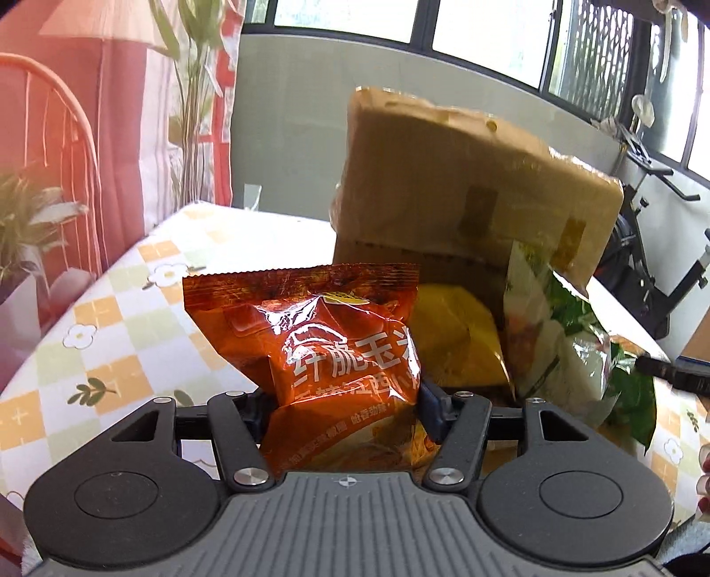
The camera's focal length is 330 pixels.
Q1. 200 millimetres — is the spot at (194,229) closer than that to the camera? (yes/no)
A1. No.

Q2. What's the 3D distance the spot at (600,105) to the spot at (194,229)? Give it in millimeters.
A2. About 2328 millimetres.

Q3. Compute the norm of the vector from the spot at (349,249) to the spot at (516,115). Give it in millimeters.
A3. About 1579 millimetres.

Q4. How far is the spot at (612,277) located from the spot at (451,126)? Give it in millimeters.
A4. About 1645 millimetres.

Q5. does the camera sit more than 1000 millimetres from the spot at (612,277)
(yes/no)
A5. Yes.

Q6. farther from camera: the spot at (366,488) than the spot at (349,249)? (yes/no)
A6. No.

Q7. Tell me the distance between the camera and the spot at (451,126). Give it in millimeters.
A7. About 235 millimetres.

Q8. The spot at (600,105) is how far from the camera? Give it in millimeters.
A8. About 1356 millimetres.

